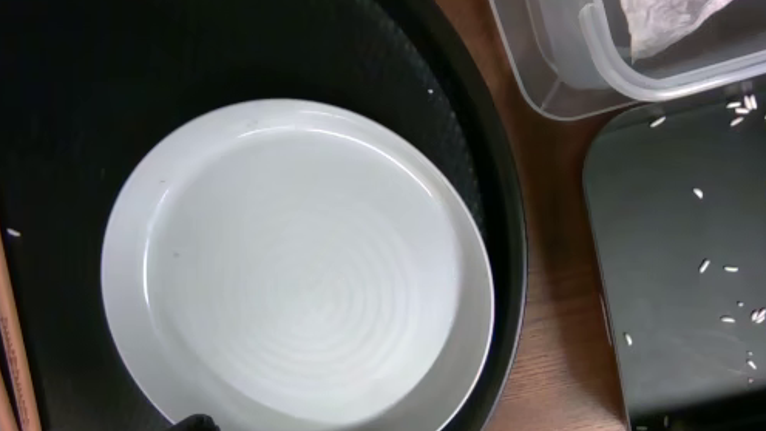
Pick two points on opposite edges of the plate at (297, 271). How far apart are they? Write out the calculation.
True size ≈ 18.5 cm
Edge pixels: (129, 177), (466, 396)
Size in the image = sqrt((466 - 129)^2 + (396 - 177)^2) = 402 px
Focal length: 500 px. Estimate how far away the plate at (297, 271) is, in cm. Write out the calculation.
Distance = focal length * true size / size in the image = 500 * 18.5 / 402 = 23.0 cm
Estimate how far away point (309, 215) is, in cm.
24.4
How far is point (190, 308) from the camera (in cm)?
25.8
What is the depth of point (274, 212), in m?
0.244
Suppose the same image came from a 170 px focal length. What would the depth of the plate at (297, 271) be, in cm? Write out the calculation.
Distance = focal length * true size / size in the image = 170 * 18.5 / 402 = 7.8 cm
